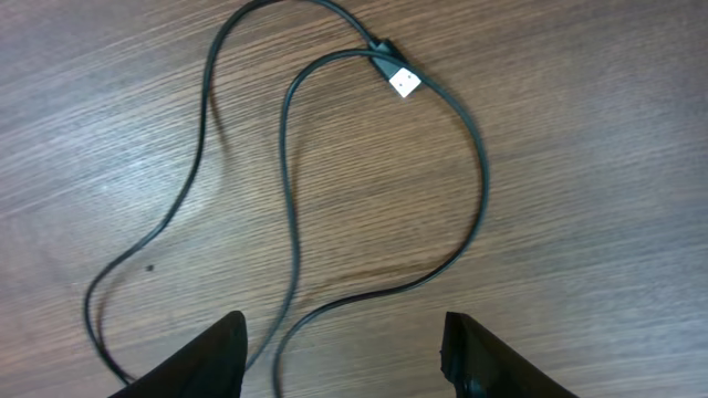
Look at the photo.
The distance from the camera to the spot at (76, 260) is 23 cm.
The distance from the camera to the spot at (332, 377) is 23 cm.
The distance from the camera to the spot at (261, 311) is 23 cm.
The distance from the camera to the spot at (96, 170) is 22 cm.
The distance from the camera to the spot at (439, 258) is 21 cm.
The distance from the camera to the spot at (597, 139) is 20 cm.
